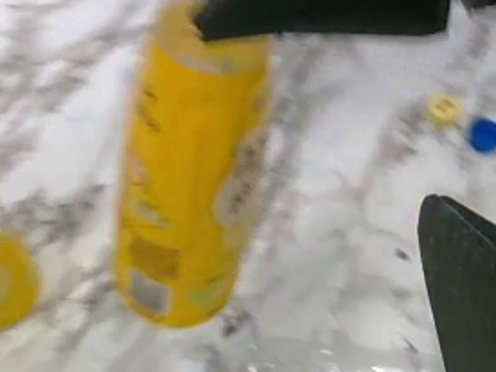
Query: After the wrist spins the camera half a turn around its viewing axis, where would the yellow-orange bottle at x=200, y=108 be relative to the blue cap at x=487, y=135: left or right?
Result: Right.
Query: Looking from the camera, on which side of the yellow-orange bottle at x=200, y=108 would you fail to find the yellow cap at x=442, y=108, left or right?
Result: Left.
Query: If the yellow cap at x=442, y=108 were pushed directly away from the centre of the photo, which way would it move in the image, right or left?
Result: Right.
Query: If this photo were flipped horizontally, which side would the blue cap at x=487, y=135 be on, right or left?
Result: Left.
